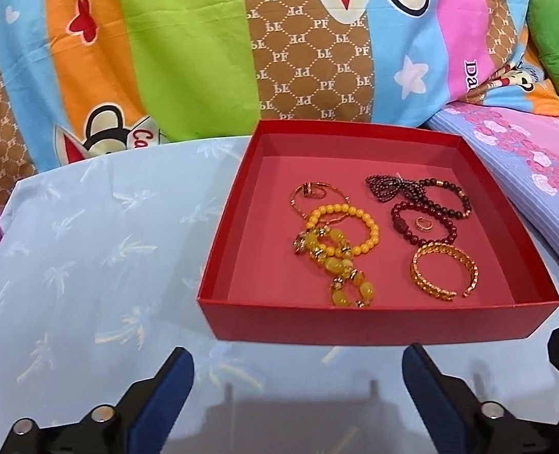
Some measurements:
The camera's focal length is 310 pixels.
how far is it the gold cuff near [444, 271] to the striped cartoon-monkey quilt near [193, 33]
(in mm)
357 mm.
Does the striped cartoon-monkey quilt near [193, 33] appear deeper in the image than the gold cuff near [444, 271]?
Yes.
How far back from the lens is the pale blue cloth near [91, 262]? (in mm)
265 mm.
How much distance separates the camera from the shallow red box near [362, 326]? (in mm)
171 mm.
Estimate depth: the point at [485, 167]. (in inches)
10.4 in.
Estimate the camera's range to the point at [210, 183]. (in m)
0.339 m.
